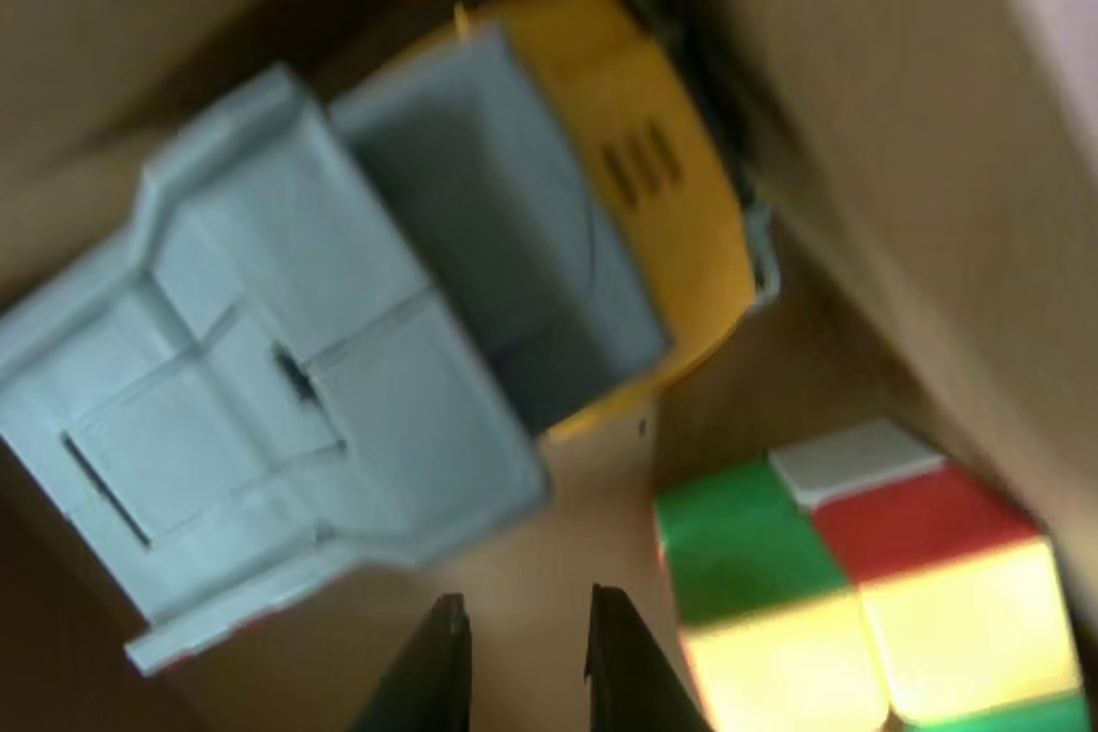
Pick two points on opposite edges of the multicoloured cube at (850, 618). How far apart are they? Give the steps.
Actual size ~ 5.0 cm
Edge pixels: (687, 654), (1055, 574)
Apparent size = sqrt((1055 - 687)**2 + (654 - 574)**2) = 377 px
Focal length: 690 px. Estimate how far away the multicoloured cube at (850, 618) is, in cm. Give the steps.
Depth = focal length * actual size / apparent size = 690 * 5.0 / 377 = 9.2 cm
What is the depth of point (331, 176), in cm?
6.1
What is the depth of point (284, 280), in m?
0.065
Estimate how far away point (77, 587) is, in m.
0.171
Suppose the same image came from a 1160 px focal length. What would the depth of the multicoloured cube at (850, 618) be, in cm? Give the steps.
Depth = focal length * actual size / apparent size = 1160 * 5.0 / 377 = 15.4 cm
